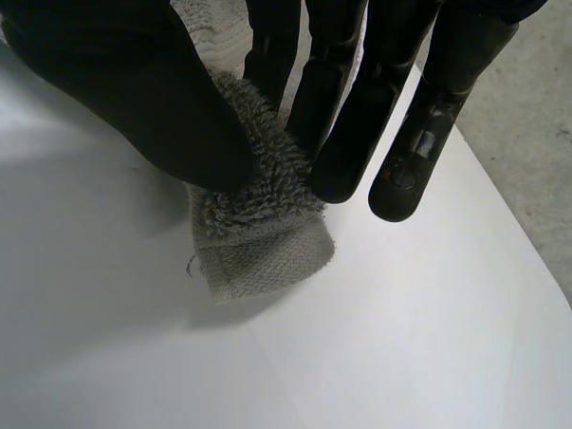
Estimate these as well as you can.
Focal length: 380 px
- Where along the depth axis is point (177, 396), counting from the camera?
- 11.1 cm from the camera.
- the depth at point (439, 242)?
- 29.7 cm from the camera.
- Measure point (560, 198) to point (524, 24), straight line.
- Approximately 24.7 cm.
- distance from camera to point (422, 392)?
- 19.4 cm, roughly.
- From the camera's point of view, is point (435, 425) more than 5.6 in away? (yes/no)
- Yes
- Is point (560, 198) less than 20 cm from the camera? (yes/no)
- No
